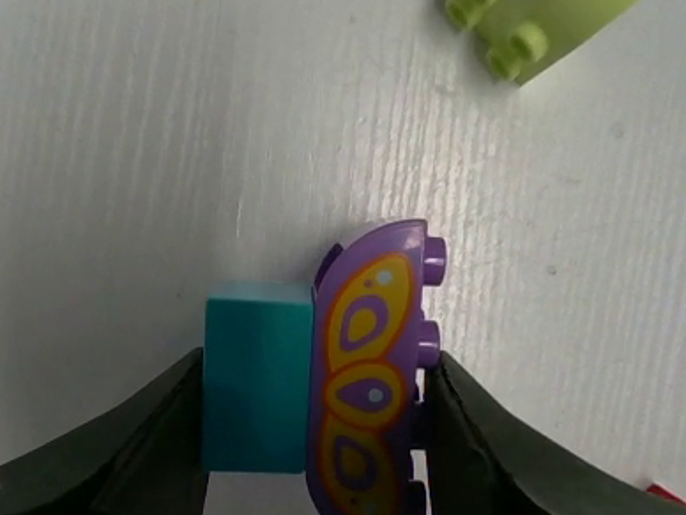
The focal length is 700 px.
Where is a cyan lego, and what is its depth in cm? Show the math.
Pixel: (257, 322)
Endpoints: (204, 375), (310, 380)
Apparent span = sqrt((310 - 204)^2 + (380 - 375)^2) = 106 px
True span: about 1.9 cm
Depth = focal length * true span / apparent span = 700 * 1.9 / 106 = 12.5 cm
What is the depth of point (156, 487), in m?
0.10
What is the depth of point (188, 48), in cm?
17.1
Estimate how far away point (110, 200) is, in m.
0.17
